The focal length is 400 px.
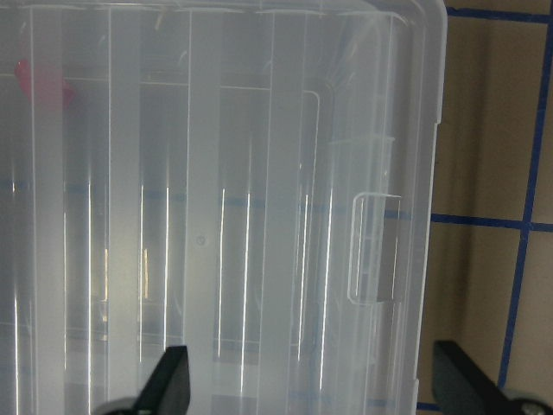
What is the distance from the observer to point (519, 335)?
495 mm

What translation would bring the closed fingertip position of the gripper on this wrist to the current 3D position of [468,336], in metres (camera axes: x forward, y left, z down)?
(0.336, -0.224, 0.102)

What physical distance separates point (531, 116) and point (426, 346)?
303 mm

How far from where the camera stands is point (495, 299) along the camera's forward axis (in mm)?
491

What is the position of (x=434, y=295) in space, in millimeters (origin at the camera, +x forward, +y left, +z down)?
(491, -191, 107)

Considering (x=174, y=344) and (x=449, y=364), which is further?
(x=174, y=344)

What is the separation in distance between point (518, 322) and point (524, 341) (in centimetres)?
2.6

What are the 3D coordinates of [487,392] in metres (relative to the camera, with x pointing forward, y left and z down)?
(0.111, -0.058, 0.051)

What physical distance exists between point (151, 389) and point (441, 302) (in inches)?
17.71

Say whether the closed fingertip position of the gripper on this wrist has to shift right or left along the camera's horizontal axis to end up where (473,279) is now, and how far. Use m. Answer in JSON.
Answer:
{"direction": "right", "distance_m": 0.225}

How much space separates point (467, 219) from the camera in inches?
18.98

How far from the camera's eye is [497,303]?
1.612 ft

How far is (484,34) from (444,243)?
0.25 metres

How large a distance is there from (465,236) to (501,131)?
13.0cm

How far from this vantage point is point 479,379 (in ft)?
0.38

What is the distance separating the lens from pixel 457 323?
1.623 feet

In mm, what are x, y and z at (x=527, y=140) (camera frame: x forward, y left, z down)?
(471, -293, -79)

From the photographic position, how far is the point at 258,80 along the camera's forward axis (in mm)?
450

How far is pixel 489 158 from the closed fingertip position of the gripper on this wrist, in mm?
411

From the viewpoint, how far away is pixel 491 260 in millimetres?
486

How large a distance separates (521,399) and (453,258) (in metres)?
0.41

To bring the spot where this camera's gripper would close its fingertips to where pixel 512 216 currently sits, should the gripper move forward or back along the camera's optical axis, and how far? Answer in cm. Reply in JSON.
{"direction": "forward", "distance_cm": 32.1}

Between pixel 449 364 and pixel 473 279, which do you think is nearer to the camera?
pixel 449 364

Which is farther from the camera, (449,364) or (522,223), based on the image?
(522,223)

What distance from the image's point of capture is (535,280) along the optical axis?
0.49 metres
